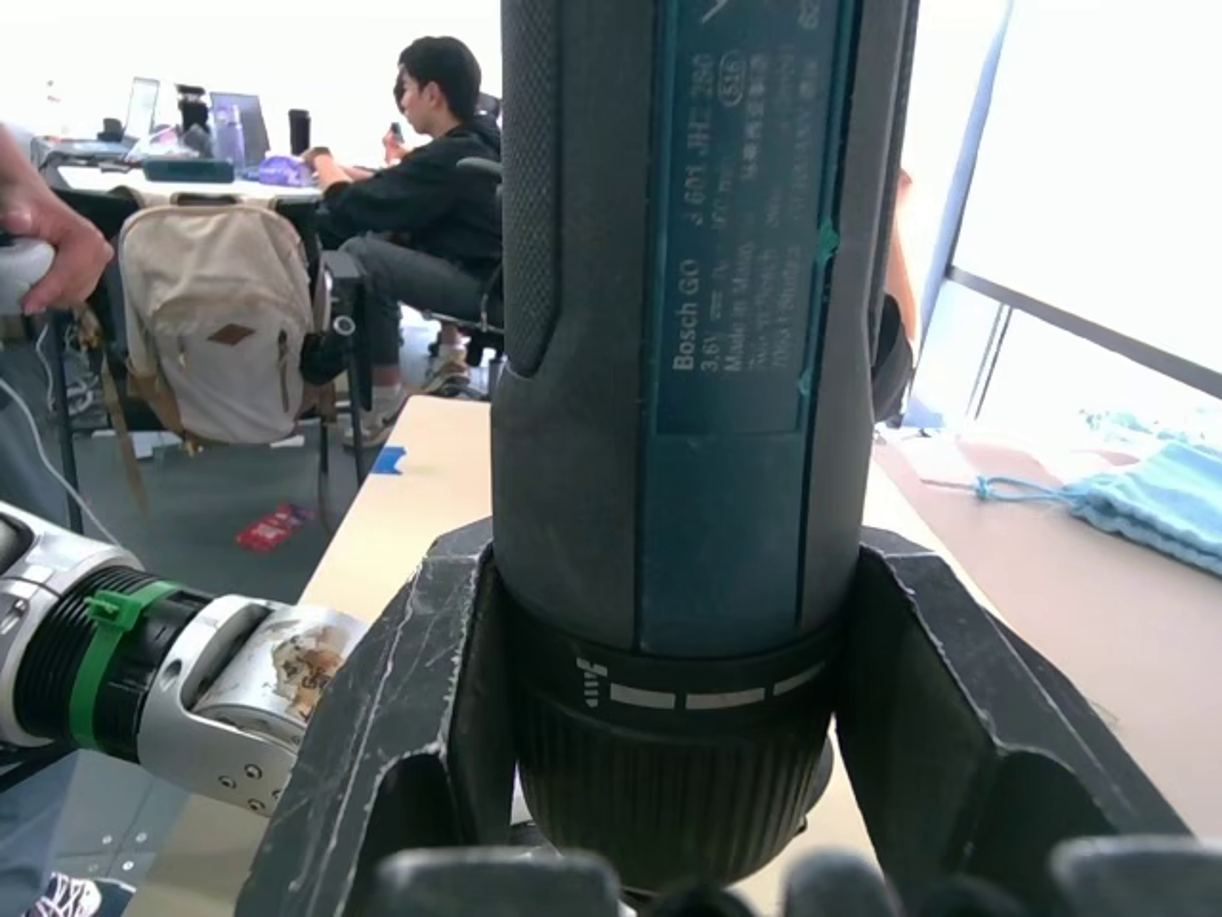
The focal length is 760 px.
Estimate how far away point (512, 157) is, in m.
0.064
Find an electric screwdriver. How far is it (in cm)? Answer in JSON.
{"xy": [701, 151], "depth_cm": 5.7}
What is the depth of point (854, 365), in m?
0.065
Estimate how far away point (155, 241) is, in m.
1.098
